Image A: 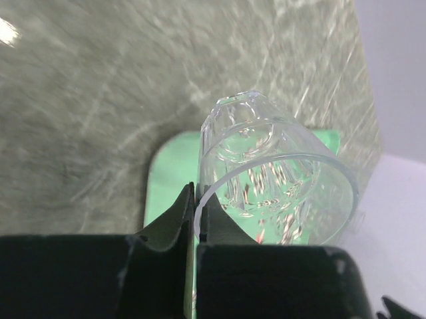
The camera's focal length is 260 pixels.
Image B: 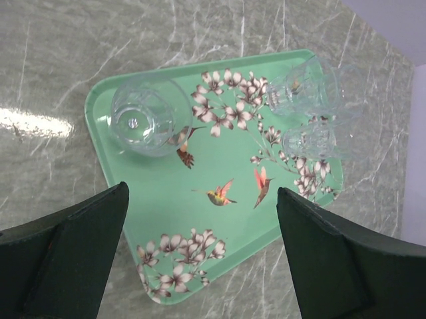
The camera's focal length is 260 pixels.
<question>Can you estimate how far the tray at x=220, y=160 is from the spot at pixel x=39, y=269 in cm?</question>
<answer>33.8</answer>
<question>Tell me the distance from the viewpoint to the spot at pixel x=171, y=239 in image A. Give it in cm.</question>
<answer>7.4</answer>
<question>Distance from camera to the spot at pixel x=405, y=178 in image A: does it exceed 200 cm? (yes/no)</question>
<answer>no</answer>
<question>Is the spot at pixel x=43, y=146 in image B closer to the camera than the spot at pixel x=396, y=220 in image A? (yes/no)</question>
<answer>yes</answer>
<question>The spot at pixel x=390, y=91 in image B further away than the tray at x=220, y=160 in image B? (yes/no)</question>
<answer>yes</answer>
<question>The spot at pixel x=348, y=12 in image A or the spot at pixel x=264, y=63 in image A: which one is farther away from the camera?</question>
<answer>spot at pixel x=348, y=12 in image A</answer>
